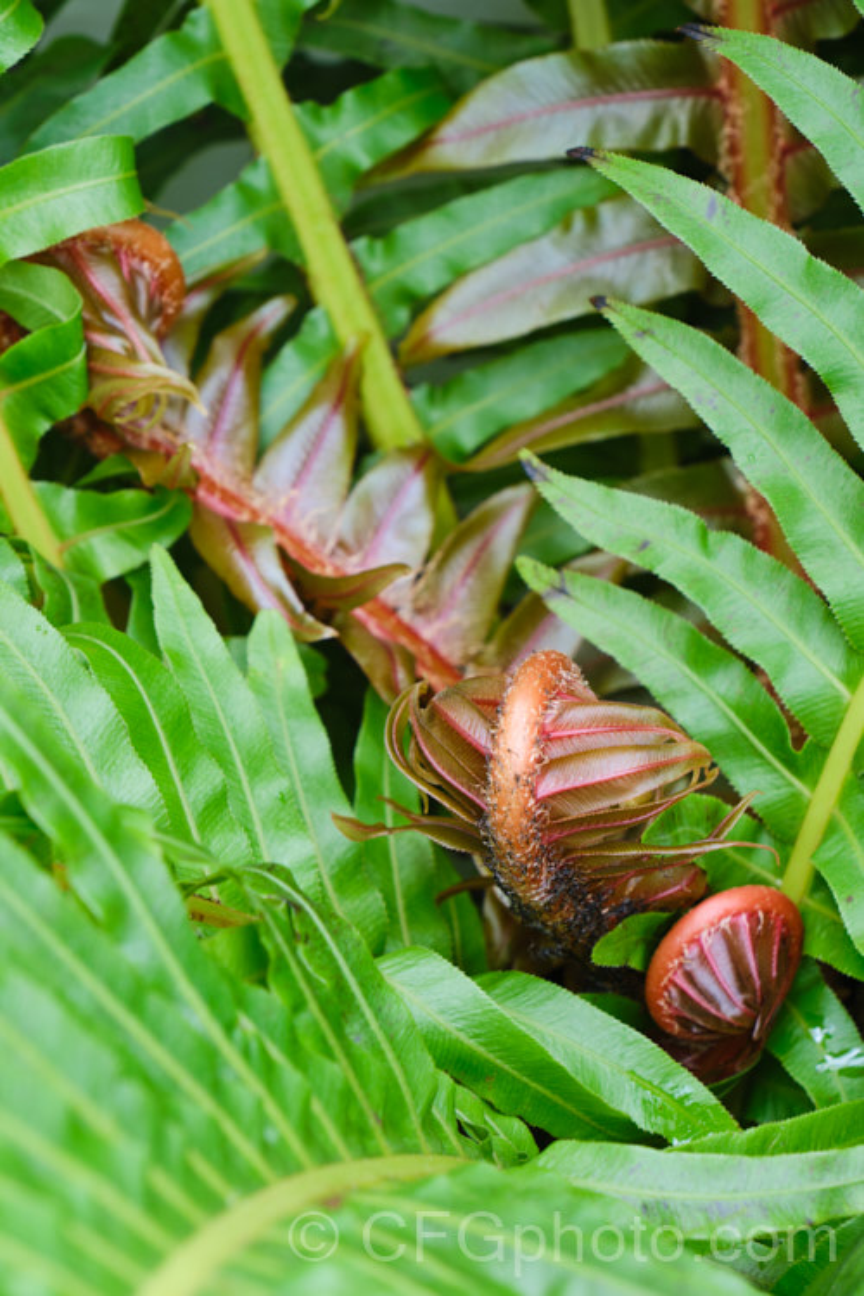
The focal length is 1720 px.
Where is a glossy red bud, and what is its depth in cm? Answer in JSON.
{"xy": [724, 977], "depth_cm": 36.7}
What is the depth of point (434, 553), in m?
0.469
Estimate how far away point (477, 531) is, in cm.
45.8
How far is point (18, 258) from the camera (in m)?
0.404
